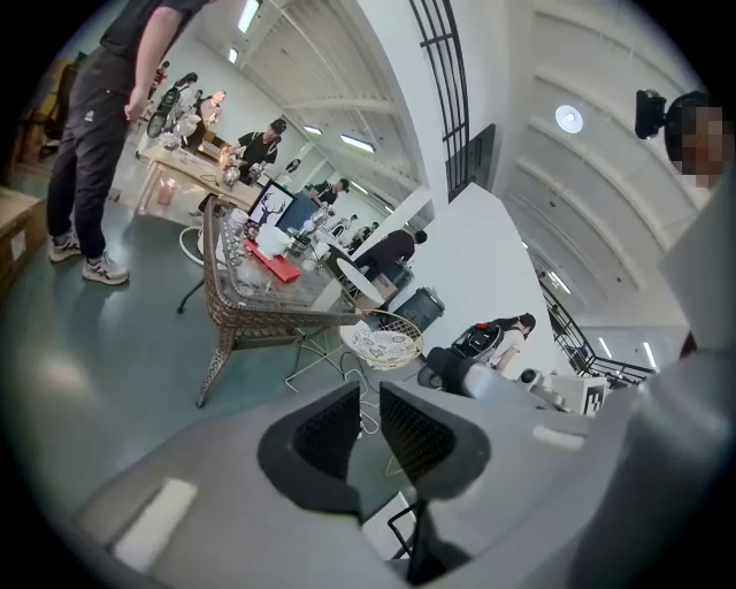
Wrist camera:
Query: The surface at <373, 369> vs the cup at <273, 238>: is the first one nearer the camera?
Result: no
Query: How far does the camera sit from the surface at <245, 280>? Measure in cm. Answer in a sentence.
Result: Looking through the camera, the surface at <245, 280> is about 38.6 cm away.
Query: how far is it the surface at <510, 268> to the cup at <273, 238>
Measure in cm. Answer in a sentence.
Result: The vector from the surface at <510, 268> to the cup at <273, 238> has a length of 365.1 cm.
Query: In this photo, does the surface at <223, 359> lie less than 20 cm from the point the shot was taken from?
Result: no
